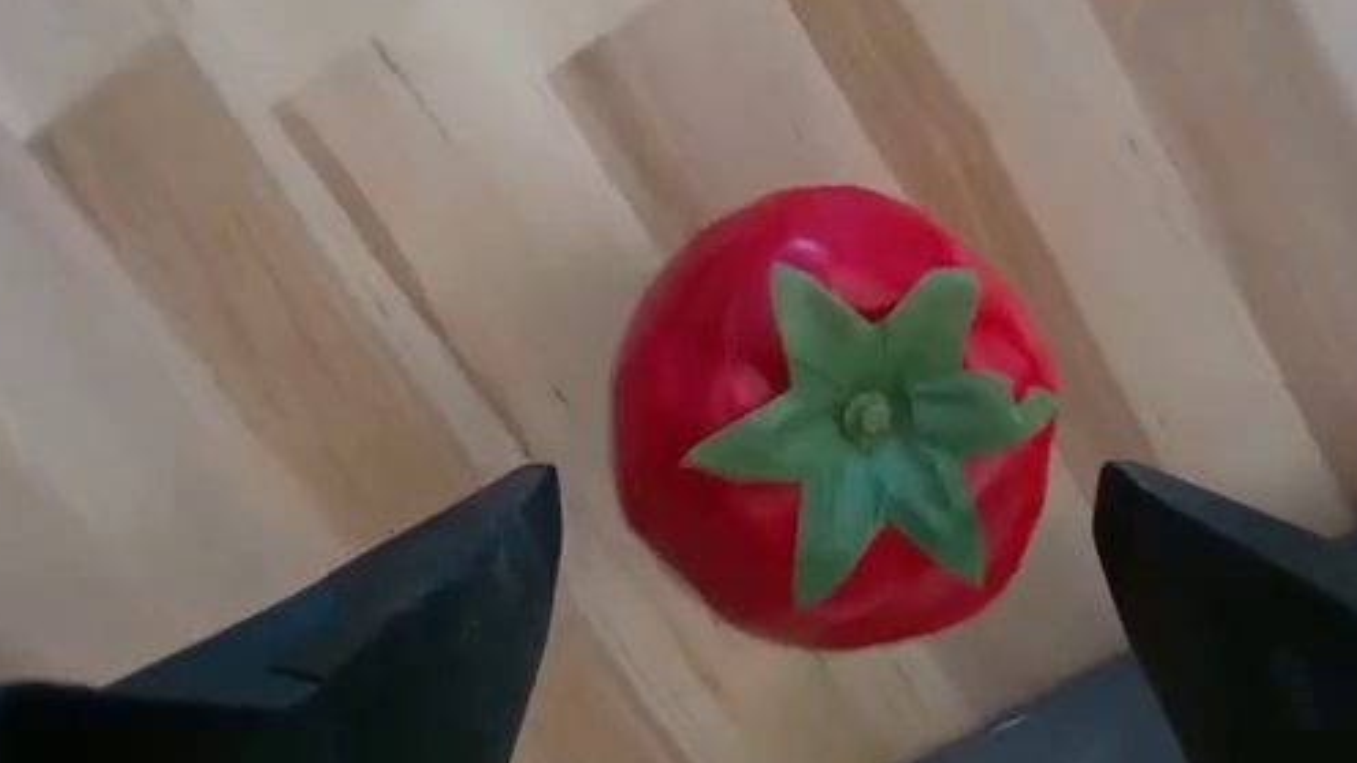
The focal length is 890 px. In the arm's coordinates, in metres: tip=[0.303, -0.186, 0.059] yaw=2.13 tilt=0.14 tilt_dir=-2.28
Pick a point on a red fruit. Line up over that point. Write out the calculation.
Red fruit: at (833, 414)
Where the gripper would land: (845, 490)
Offset right in the picture ≈ -0.002 m
Offset up in the picture ≈ 0.010 m
Picture right, in the arm's axes = (cos(yaw), sin(yaw)) = (cos(2.13), sin(2.13)) = (-0.531, 0.848)
Picture up, in the arm's axes = (-sin(yaw), cos(yaw)) = (-0.848, -0.531)
Move = offset right × picture right + offset up × picture up = -0.002 × (-0.531, 0.848) + 0.010 × (-0.848, -0.531) = (-0.007, -0.007) m
Target = tip + move = (0.303, -0.186) + (-0.007, -0.007) = (0.296, -0.193) m
Length of the move = √((-0.007)² + (-0.007)²) = 0.010 m
Lined up to begin with (within 0.02 m)? 0.010 < 0.02, so yes
